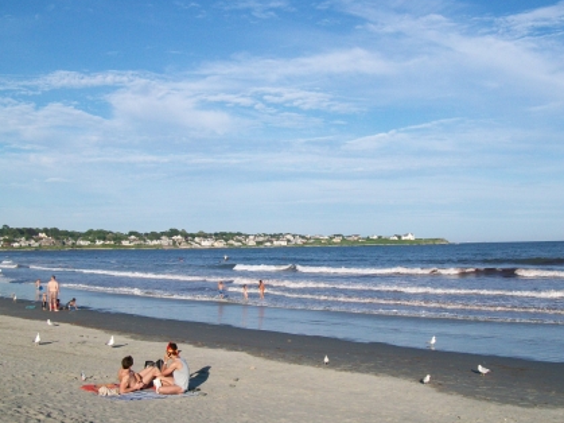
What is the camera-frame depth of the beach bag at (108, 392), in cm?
905.9
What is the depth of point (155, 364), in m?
10.188
